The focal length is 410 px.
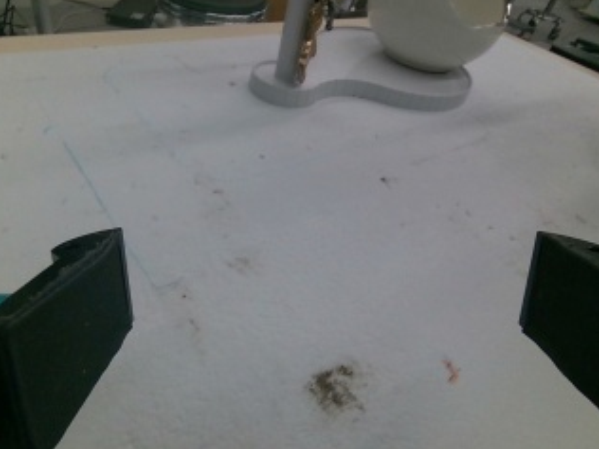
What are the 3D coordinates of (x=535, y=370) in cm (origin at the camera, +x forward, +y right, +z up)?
(19.6, 11.1, -6.9)

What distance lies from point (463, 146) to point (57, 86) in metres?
0.32

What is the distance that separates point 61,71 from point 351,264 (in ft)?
0.87

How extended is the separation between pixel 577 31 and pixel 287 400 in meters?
4.65

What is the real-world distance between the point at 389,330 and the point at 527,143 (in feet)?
0.91

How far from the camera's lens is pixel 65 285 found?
6.5cm

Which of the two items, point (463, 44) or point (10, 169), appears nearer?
point (10, 169)

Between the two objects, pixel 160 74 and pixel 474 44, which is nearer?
pixel 160 74

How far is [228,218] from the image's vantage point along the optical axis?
0.745 feet

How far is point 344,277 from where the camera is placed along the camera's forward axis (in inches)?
8.39

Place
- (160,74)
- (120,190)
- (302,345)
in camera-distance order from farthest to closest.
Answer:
(160,74) → (120,190) → (302,345)

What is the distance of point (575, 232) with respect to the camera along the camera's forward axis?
28.9cm

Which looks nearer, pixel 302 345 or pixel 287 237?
pixel 302 345

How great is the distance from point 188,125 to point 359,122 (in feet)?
0.46

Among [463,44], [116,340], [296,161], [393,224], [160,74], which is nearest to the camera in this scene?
[116,340]

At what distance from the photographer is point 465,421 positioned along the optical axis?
0.17 meters

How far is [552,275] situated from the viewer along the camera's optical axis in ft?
0.29

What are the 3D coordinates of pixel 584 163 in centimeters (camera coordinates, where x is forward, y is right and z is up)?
(37.1, 25.2, 5.4)

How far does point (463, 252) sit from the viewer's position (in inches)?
9.73

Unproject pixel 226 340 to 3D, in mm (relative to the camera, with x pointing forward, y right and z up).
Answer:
(174, -31, -49)

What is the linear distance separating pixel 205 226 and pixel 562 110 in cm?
43.1

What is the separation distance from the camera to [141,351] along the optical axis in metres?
0.16

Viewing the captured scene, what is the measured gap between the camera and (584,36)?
11.743ft
